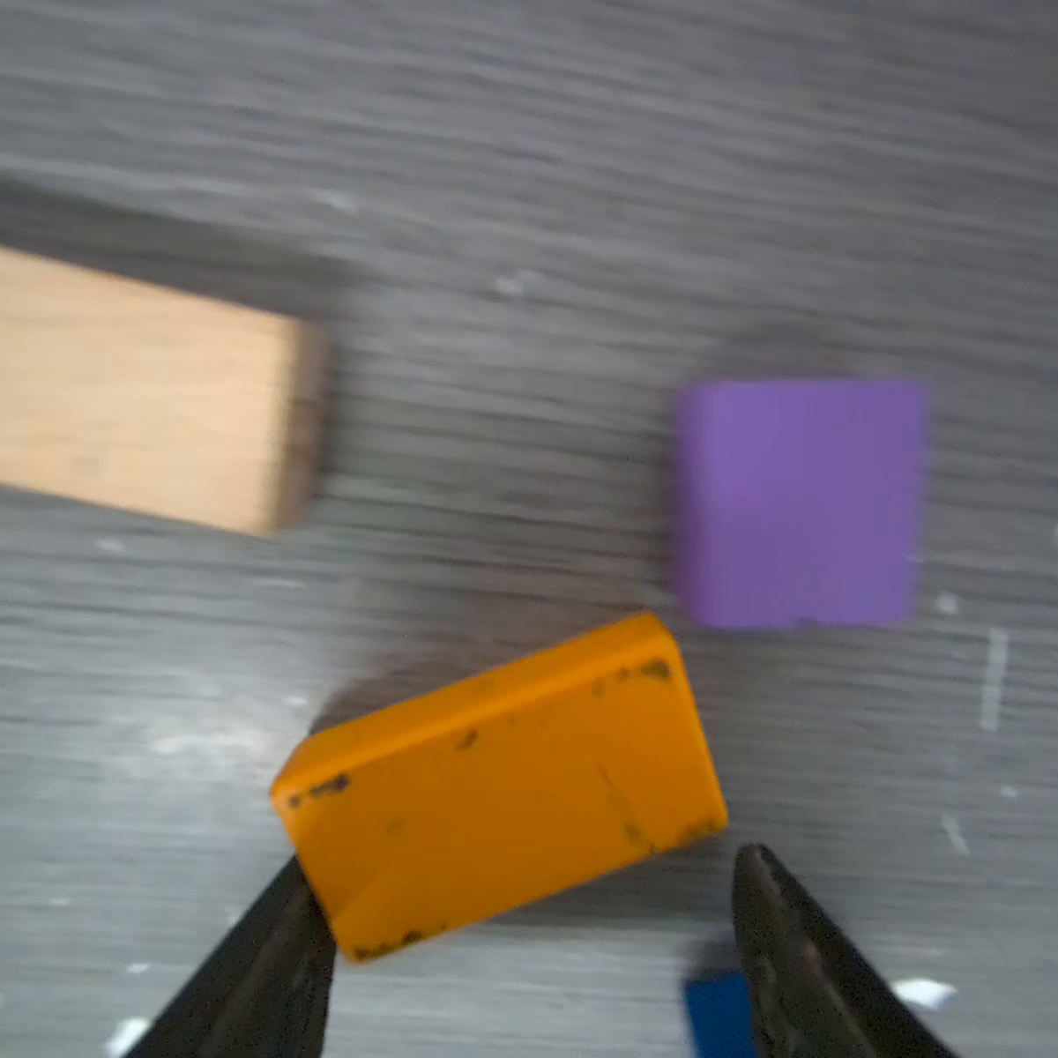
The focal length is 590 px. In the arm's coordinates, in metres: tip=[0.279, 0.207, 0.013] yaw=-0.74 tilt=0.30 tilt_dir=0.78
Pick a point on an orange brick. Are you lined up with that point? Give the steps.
Orange brick: pixel (497, 786)
Where the gripper would land: (549, 854)
Offset right in the picture ~ -0.007 m
Offset up in the picture ~ 0.022 m
Picture right, in the arm's axes = (cos(yaw), sin(yaw)) = (cos(-0.74), sin(-0.74)) = (0.738, -0.674)
Picture up, in the arm's axes = (-sin(yaw), cos(yaw)) = (0.674, 0.738)
Move = offset right * picture right + offset up * picture up = -0.007 * (0.738, -0.674) + 0.022 * (0.674, 0.738) = (0.010, 0.021) m
Target = tip + move = (0.279, 0.207) + (0.010, 0.021) = (0.289, 0.228) m
Length of the move = sqrt(0.010**2 + 0.021**2) = 0.023 m
Lined up (within 0.02 m)? 0.023 >= 0.02, so no
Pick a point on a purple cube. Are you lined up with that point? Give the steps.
Purple cube: pixel (798, 503)
Where the gripper would land: (549, 854)
Offset right in the picture ~ 0.032 m
Offset up in the picture ~ 0.057 m
Picture right, in the arm's axes = (cos(yaw), sin(yaw)) = (cos(-0.74), sin(-0.74)) = (0.738, -0.674)
Picture up, in the arm's axes = (-sin(yaw), cos(yaw)) = (0.674, 0.738)
Move = offset right * picture right + offset up * picture up = 0.032 * (0.738, -0.674) + 0.057 * (0.674, 0.738) = (0.062, 0.020) m
Target = tip + move = (0.279, 0.207) + (0.062, 0.020) = (0.341, 0.227) m
Length of the move = sqrt(0.062**2 + 0.020**2) = 0.065 m
Lined up (within 0.02 m)? 0.065 >= 0.02, so no
